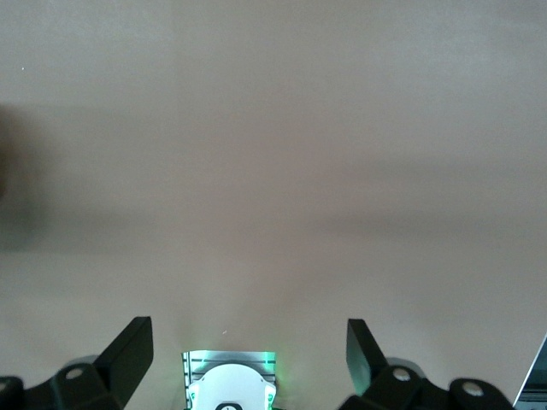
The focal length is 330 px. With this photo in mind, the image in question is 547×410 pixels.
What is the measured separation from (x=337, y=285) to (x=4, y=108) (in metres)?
0.629

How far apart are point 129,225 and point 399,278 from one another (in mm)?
510

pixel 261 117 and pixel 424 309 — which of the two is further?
pixel 424 309

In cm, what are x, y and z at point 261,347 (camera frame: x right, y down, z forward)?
(-3.0, 29.4, 68.8)

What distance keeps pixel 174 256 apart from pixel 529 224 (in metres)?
0.655

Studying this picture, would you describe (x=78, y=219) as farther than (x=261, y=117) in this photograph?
Yes

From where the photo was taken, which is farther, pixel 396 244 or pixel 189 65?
pixel 396 244

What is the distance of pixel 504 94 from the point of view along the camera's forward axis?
0.518 m

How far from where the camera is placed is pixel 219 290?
0.634 metres

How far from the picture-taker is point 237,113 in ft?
1.692

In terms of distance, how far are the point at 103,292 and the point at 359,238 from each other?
0.493 metres

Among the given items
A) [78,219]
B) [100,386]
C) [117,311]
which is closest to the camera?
[100,386]

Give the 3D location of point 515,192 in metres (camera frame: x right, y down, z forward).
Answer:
(0.425, -0.024, 0.580)

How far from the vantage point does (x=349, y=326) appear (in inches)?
5.57

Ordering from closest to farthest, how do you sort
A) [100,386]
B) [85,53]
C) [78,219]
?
1. [100,386]
2. [85,53]
3. [78,219]

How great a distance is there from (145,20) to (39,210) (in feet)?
1.197

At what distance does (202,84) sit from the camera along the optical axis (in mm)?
498

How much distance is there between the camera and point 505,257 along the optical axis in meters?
0.628

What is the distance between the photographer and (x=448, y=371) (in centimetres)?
73.1

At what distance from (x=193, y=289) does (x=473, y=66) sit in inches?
23.89

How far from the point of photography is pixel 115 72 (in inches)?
19.22

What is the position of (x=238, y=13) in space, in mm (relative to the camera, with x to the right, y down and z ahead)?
(-53, -274, 465)

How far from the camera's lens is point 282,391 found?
0.738 metres
